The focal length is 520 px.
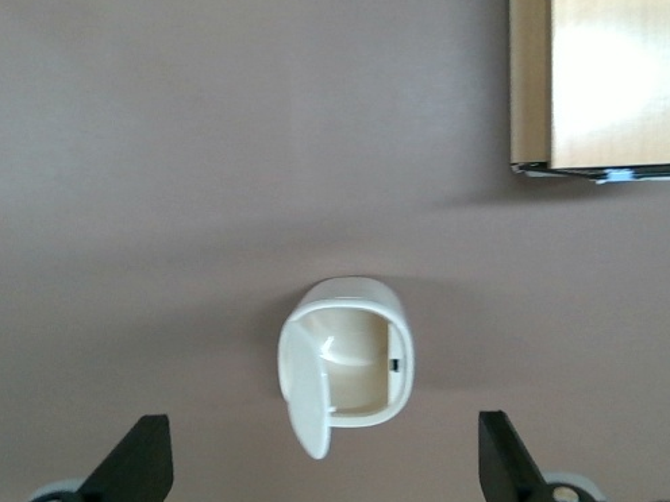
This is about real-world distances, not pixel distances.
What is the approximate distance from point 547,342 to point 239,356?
38.6 centimetres

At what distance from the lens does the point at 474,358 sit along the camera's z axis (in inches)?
25.37

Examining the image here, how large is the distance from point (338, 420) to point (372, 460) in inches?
7.56

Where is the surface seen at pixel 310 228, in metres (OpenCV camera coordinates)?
(-0.030, -0.028, 0.635)

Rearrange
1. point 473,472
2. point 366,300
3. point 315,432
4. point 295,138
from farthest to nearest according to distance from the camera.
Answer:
point 473,472 > point 295,138 > point 366,300 > point 315,432

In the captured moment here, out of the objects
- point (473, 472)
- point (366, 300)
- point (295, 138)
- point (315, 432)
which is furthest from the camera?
point (473, 472)

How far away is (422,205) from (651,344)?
1.084 ft

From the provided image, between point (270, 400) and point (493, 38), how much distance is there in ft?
1.702

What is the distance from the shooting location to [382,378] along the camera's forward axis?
0.594 meters

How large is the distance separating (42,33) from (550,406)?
76.9 centimetres

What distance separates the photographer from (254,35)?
0.598 m

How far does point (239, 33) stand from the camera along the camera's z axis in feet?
1.966

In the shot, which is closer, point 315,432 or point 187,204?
point 315,432

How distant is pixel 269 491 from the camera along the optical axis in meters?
0.709

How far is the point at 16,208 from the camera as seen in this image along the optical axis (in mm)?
668

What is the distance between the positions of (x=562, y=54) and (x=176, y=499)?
714mm

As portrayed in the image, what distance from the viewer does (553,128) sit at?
1.433ft

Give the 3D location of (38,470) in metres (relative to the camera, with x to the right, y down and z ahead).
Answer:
(-0.402, 0.298, 0.737)

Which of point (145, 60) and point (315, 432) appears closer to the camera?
point (315, 432)

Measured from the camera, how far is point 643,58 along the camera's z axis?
1.366 feet

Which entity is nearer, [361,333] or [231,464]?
[361,333]

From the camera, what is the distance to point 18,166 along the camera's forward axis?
65.8 centimetres

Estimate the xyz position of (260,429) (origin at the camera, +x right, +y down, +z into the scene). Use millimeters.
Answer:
(-97, 233, 693)
